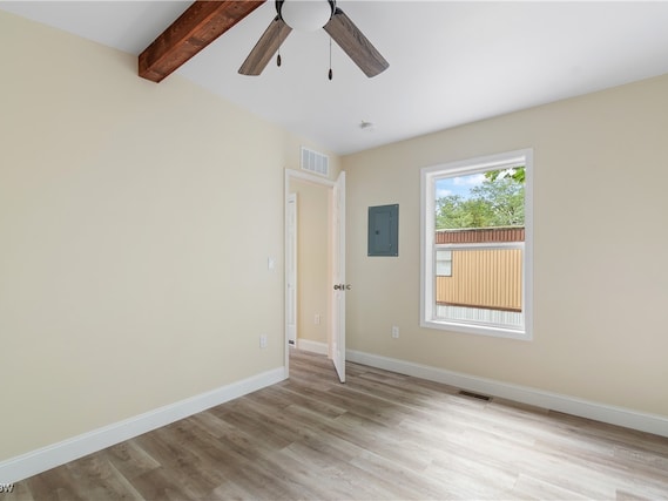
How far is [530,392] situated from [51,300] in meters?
3.75

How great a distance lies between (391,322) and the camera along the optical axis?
3.99 meters

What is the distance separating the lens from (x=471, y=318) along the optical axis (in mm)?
3550

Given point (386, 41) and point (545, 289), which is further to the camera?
point (545, 289)

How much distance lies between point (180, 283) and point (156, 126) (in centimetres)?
122

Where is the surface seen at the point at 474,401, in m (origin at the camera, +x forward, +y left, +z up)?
(3.10, -1.27, -1.37)

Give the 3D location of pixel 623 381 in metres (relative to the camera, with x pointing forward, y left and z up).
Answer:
(2.70, -2.24, -1.02)

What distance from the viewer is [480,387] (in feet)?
10.9

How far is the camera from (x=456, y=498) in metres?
1.84

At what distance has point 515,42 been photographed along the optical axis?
86.0 inches

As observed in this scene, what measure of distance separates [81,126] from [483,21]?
101 inches

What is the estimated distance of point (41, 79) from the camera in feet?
6.51

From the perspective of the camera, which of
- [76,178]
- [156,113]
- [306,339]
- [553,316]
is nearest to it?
[76,178]

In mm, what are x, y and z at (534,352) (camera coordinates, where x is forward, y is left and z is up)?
(3073, -1784, -911)

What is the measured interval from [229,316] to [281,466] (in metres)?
1.37

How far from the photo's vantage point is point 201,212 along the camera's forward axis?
9.29 ft

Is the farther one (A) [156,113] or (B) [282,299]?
(B) [282,299]

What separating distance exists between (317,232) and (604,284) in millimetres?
3134

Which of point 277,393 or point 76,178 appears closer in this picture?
point 76,178

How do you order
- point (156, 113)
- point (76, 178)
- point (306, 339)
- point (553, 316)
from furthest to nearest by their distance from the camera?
point (306, 339)
point (553, 316)
point (156, 113)
point (76, 178)

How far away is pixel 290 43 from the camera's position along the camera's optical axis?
2187 mm

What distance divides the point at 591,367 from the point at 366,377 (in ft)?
6.57

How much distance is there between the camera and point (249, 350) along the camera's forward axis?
323cm
